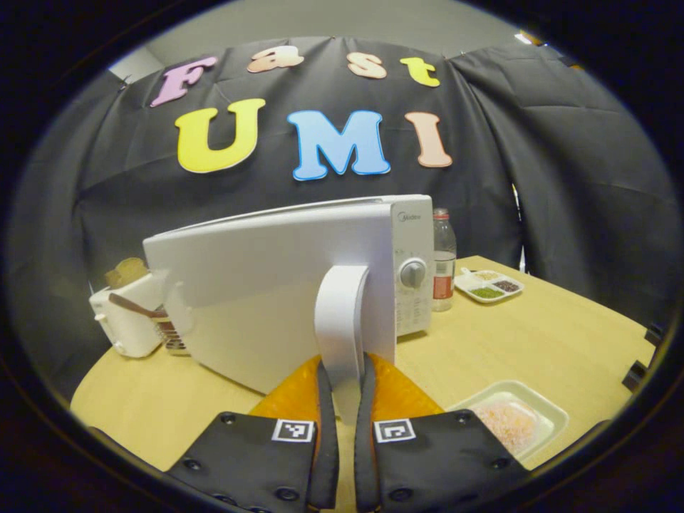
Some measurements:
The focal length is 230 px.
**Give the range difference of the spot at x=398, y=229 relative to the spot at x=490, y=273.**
Just about -0.25 m.

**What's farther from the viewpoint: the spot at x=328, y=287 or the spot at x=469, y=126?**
The spot at x=469, y=126 is the more distant one.

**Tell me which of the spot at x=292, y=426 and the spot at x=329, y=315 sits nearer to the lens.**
The spot at x=292, y=426 is nearer the lens.

